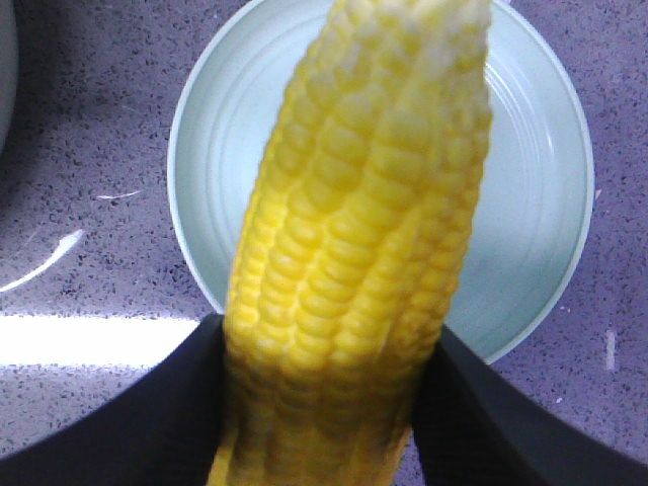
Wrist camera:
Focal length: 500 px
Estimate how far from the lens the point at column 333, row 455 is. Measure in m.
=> Approximately 0.100 metres.
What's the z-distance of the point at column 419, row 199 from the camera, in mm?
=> The camera is 81 millimetres from the point at column 419, row 199.
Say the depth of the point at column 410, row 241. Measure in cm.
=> Somewhere near 8.4 centimetres.
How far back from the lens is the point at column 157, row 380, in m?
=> Approximately 0.085 metres.
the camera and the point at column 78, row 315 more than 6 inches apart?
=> yes
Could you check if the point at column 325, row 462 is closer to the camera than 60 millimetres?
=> no
